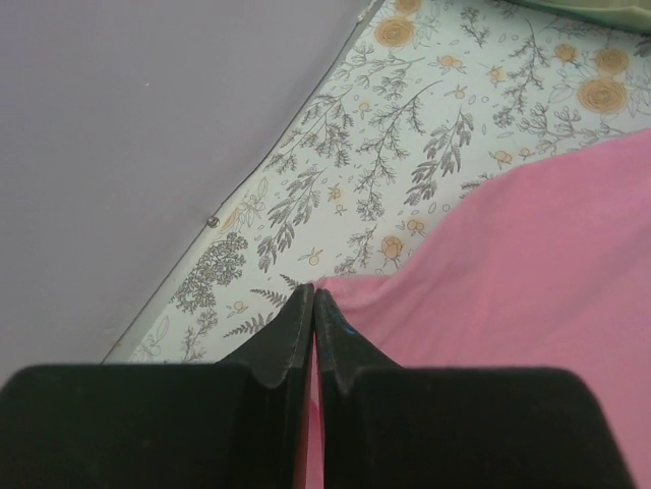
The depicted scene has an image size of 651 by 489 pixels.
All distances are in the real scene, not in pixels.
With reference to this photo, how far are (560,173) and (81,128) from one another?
35.5 centimetres

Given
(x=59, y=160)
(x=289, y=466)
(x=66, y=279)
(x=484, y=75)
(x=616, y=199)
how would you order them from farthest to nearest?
(x=484, y=75)
(x=616, y=199)
(x=66, y=279)
(x=59, y=160)
(x=289, y=466)

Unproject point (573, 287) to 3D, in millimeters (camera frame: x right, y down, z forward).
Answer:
(196, 30, 302)

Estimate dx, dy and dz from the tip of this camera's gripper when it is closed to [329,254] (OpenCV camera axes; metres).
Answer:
(0.011, -0.013, 0.189)

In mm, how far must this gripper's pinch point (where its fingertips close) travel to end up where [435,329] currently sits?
182

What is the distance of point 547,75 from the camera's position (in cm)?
36.4

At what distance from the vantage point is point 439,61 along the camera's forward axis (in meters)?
0.387

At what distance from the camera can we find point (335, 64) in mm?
405

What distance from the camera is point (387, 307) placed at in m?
0.304

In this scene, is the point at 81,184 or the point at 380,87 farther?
the point at 380,87

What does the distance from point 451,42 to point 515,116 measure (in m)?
0.105

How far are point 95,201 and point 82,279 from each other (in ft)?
0.212

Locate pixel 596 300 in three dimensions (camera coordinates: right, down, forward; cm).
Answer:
(21.1, 3.9, 29.9)

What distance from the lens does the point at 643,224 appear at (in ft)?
1.022

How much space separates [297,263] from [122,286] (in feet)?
0.484

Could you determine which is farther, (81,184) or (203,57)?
(203,57)

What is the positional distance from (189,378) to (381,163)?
34.5 cm

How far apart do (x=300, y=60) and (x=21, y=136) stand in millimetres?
252

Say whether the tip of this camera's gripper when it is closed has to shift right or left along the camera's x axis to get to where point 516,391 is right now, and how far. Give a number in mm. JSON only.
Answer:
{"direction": "right", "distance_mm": 18}

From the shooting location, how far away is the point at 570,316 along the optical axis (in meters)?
0.297

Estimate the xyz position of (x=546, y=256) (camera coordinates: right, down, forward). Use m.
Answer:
(0.180, 0.006, 0.310)

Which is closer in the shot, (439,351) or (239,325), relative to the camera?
(439,351)

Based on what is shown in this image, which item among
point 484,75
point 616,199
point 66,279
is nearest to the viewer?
point 66,279

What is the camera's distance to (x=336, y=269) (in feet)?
1.090

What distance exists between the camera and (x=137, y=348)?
33.4 centimetres

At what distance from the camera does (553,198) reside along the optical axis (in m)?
0.322

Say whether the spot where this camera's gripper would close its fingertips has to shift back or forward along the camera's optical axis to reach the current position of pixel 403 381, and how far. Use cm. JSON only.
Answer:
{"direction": "back", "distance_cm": 11.7}
